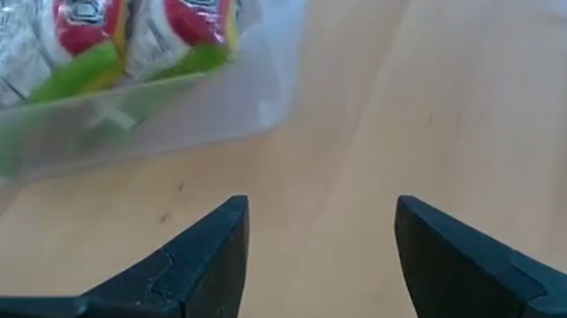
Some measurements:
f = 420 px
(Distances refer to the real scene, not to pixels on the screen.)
Determine the distance from pixel 447,295 to pixel 426,95. Use a full sentence. The distance of pixel 447,295 from pixel 426,95 is about 6.3 in.
Determine the distance from pixel 121,175 to pixel 57,229. Use a full sentence. The distance of pixel 121,175 from pixel 57,229 is about 1.5 in.
Determine the distance from pixel 212,145 to pixel 530,282. Use a full sentence. The distance of pixel 212,145 from pixel 530,282 is about 6.6 in.
What depth does the camera see pixel 426,95 at? Use a full sentence. Along the camera's viewing axis, pixel 426,95 is 8.7 in out.
In this image, is pixel 447,295 over 1.6 in away from the camera? True or false? true
Looking at this photo, what's the depth of pixel 121,175? Use a full sentence. Looking through the camera, pixel 121,175 is about 8.1 in away.
Pixel 212,145 vs pixel 530,282: how much deeper into the scene is the first? Use a full sentence. Subtracting the depth of pixel 530,282 from that of pixel 212,145 gives 5.9 in.
